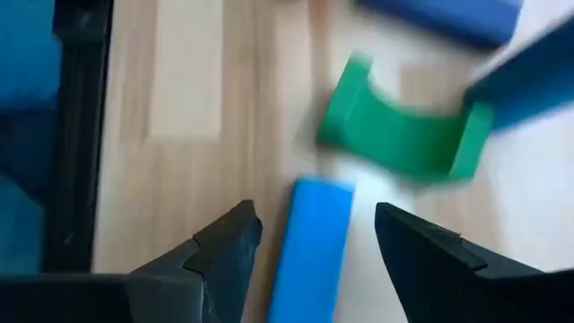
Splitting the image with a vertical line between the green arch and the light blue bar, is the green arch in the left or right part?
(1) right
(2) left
(1)
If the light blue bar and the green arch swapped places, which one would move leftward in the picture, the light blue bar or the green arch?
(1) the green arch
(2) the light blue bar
(1)
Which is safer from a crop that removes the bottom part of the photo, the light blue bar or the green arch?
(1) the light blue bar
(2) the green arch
(2)
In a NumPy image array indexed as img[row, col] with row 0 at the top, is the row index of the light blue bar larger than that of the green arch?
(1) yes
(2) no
(1)
